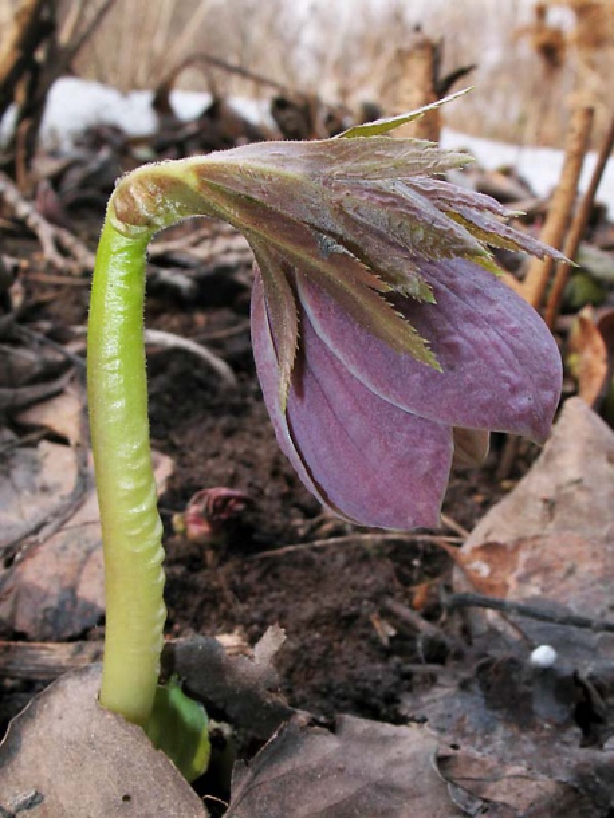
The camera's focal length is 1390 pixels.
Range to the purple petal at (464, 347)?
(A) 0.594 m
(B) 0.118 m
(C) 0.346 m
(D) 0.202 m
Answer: D
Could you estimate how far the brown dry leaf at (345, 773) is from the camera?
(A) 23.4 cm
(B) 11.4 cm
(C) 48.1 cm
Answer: A
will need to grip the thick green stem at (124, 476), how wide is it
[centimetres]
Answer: 0.8 cm
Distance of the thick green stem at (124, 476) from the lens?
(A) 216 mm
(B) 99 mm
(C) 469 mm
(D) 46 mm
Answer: A
